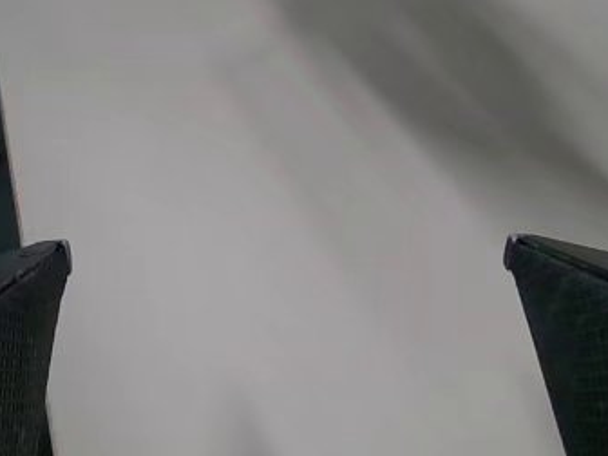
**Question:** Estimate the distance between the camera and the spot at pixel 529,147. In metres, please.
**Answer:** 0.215

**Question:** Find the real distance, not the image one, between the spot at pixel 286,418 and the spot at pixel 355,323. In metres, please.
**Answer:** 0.030

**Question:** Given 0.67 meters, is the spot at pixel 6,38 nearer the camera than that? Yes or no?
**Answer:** yes

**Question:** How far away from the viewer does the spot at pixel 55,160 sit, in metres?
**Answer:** 0.245

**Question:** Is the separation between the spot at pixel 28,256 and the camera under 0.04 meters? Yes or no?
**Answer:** no

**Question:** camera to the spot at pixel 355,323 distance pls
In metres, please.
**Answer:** 0.189

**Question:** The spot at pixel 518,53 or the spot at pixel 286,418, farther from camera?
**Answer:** spot at pixel 518,53

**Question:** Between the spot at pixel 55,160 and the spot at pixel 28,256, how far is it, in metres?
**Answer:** 0.166

